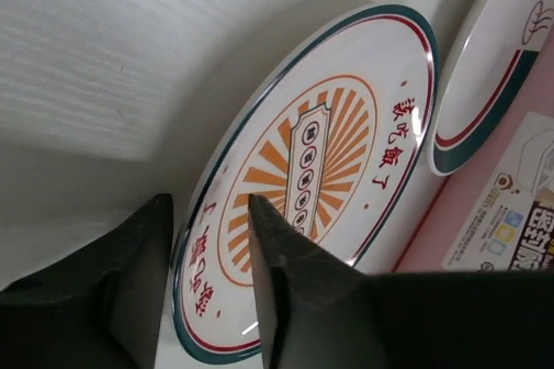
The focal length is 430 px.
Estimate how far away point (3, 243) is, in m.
0.111
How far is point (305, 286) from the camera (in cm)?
7.0
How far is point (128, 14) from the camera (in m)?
0.105
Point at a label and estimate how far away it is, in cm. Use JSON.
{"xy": [517, 226], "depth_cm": 34.2}
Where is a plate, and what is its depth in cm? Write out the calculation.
Pixel: (326, 138)
Edge pixels: (195, 357), (410, 7)
Span in pixels = sqrt((410 - 195)^2 + (357 - 7)^2) = 411 px
Real span: about 16.9 cm
Depth = focal length * real span / span in pixels = 430 * 16.9 / 411 = 17.7 cm
